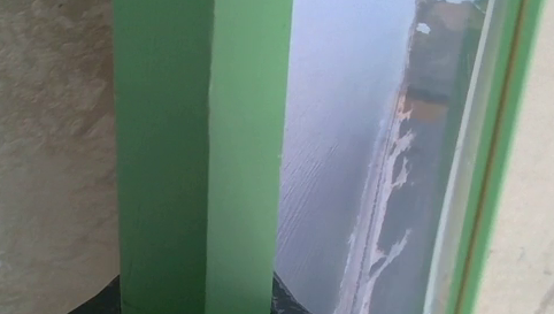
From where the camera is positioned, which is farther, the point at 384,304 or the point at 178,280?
the point at 384,304

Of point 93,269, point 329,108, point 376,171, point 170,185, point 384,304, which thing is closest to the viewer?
point 170,185

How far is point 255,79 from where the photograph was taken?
0.280 feet

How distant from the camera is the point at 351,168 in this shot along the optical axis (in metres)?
0.308

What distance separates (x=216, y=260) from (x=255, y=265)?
0.010 metres

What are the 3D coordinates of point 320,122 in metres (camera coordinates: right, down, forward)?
(0.023, -0.019, 0.281)

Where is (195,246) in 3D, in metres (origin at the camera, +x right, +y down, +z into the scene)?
(-0.014, 0.016, 0.085)

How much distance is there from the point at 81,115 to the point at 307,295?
0.186 m

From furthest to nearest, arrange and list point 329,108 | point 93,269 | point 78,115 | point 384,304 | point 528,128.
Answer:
1. point 528,128
2. point 384,304
3. point 329,108
4. point 93,269
5. point 78,115

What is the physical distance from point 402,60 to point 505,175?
14.6cm

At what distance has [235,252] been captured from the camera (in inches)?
3.50

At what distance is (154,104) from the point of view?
0.273 feet

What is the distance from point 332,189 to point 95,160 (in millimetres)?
143

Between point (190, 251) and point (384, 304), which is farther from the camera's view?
point (384, 304)

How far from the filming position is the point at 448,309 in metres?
0.431

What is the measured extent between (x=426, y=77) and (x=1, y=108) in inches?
9.64

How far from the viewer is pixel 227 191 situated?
0.085 m

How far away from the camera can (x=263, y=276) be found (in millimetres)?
96

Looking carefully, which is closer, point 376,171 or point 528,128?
point 376,171

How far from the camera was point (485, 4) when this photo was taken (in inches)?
13.10

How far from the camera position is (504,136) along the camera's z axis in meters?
0.377

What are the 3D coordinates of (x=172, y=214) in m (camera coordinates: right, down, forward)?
(-0.018, 0.010, 0.085)
